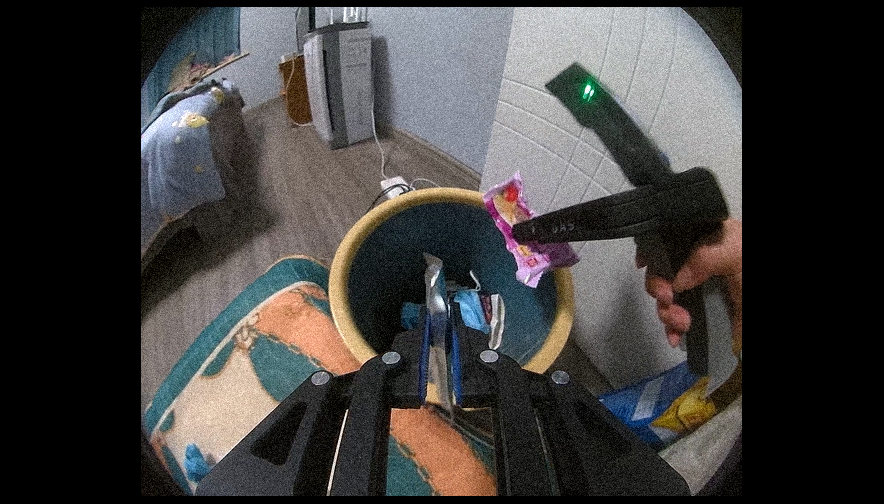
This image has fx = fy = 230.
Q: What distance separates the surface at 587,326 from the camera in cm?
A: around 39.7 centimeters
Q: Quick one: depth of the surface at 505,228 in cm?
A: around 21.9 centimeters
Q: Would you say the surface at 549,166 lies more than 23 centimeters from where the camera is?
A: yes
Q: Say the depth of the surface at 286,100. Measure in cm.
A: around 97.3 centimeters
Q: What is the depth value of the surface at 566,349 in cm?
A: around 43.9 centimeters
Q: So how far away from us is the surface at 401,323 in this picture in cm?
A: around 33.0 centimeters
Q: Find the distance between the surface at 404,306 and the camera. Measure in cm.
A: around 35.5 centimeters
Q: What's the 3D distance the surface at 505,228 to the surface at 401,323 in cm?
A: around 20.7 centimeters
